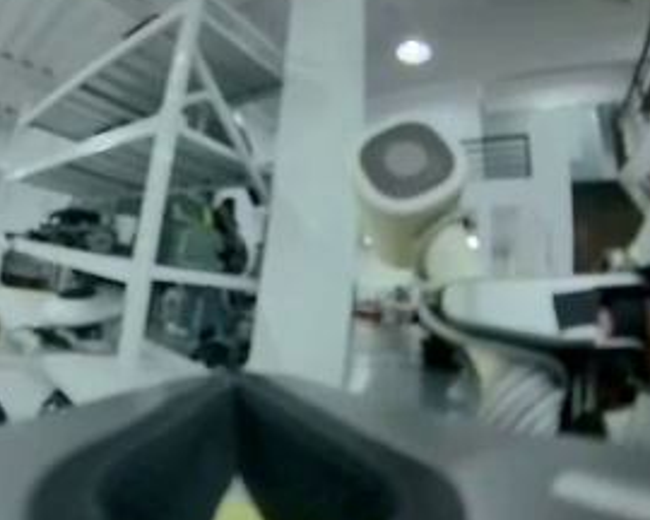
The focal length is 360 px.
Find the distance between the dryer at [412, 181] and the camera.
0.7 ft
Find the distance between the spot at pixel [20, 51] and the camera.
8.0 ft
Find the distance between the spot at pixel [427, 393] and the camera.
9.3 ft
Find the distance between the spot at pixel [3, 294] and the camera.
5.8 ft
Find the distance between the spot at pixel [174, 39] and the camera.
3.6 ft
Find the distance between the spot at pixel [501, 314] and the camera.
0.6 ft
